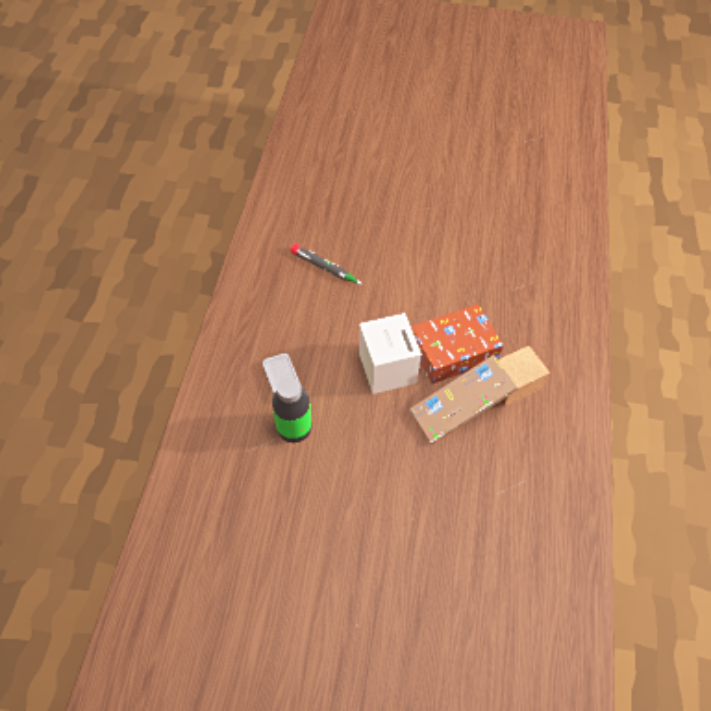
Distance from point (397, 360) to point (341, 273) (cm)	22.2 cm
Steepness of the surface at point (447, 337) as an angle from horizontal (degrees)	0°
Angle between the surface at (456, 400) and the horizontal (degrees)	19°
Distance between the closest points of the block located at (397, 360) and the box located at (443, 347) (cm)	1.2 cm
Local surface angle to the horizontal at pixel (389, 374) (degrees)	90°
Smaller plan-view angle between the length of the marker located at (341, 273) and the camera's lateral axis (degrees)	33°
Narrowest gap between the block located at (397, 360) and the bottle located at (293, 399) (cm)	9.7 cm
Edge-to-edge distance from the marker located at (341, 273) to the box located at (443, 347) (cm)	12.5 cm
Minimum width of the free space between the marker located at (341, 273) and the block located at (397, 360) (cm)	11.8 cm
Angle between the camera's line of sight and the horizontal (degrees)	57°
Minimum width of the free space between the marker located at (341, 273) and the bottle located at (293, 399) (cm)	23.7 cm
